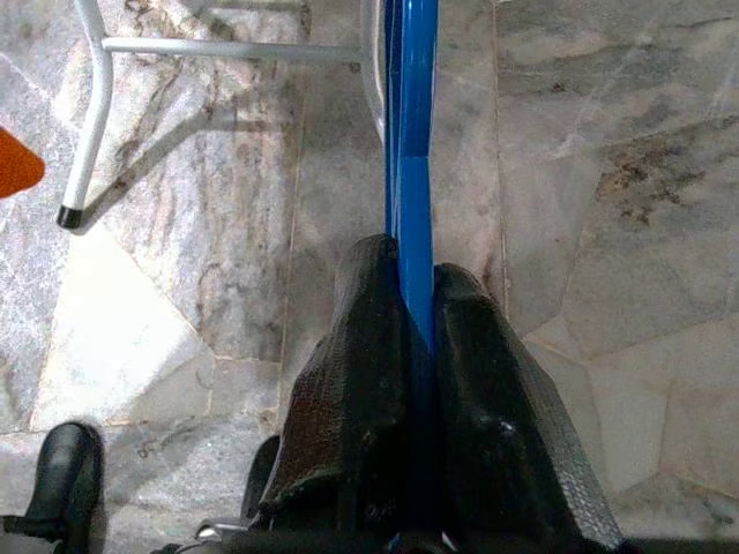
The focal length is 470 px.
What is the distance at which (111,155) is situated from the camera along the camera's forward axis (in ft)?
2.33

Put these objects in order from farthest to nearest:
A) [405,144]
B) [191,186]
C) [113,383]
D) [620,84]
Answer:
[620,84], [191,186], [113,383], [405,144]

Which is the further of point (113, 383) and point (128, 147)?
point (128, 147)

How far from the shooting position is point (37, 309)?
651 millimetres

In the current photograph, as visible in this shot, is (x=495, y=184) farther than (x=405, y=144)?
Yes

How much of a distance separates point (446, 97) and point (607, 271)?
384 millimetres

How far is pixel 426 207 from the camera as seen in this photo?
0.254 feet

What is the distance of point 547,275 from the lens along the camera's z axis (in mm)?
717

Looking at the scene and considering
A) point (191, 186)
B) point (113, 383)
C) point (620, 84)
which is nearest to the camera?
point (113, 383)

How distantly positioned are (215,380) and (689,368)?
70.2 centimetres

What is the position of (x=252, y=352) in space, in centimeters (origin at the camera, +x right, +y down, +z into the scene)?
(-16.6, 11.4, 65.6)

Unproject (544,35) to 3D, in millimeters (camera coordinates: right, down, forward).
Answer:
(311, -422, 825)

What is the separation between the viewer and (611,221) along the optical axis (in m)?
0.75

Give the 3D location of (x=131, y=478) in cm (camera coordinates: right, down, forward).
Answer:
(-31.6, 27.3, 61.1)

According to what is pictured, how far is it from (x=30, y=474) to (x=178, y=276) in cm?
31.4

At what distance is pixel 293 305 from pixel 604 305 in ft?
1.55

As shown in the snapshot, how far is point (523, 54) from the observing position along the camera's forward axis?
81.1cm

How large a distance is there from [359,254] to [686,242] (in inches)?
32.93

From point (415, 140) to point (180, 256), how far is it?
26.26 inches

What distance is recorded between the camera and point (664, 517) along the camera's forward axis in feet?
2.12

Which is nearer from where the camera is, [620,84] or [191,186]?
[191,186]

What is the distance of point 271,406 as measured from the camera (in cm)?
64.0

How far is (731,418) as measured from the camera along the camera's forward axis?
2.259ft
